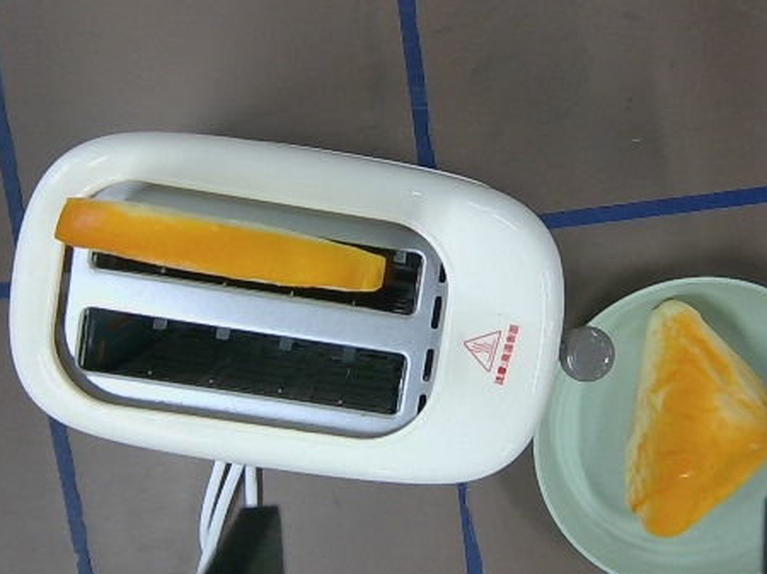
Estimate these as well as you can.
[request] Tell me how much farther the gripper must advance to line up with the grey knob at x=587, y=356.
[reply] Approx. 0.183 m.
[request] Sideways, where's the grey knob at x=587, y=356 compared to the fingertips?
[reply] Maybe 0.043 m right.
